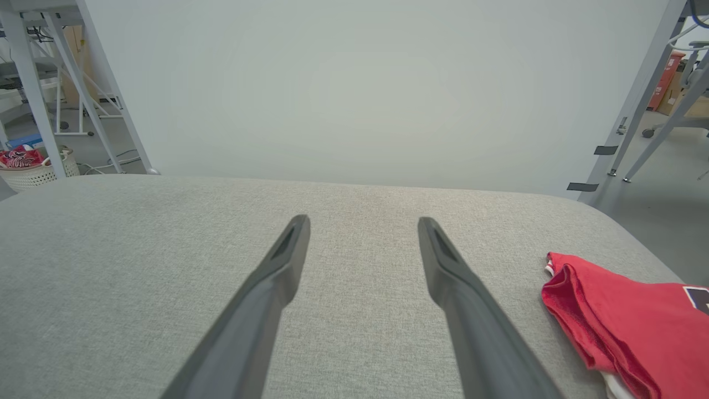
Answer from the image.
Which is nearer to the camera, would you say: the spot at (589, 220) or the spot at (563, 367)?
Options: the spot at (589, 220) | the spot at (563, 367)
the spot at (563, 367)

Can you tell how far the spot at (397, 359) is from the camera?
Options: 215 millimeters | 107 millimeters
215 millimeters

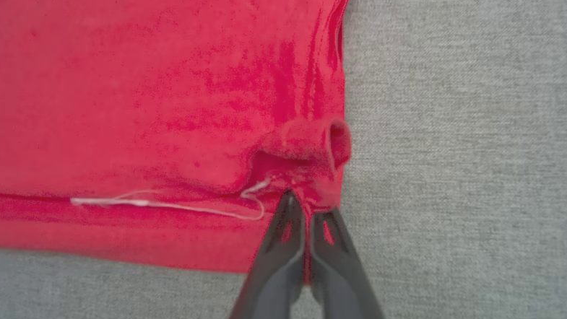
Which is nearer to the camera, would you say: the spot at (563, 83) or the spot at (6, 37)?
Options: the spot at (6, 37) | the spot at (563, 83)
the spot at (563, 83)

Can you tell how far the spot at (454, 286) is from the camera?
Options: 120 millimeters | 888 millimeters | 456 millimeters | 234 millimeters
120 millimeters

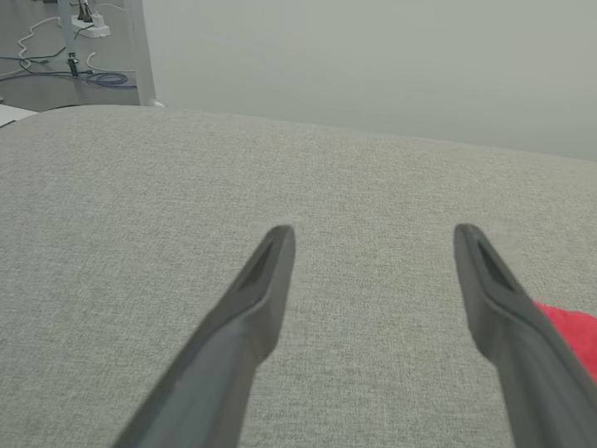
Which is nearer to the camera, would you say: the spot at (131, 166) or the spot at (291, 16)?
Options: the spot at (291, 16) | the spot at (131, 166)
the spot at (131, 166)

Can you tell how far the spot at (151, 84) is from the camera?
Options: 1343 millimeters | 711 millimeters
711 millimeters

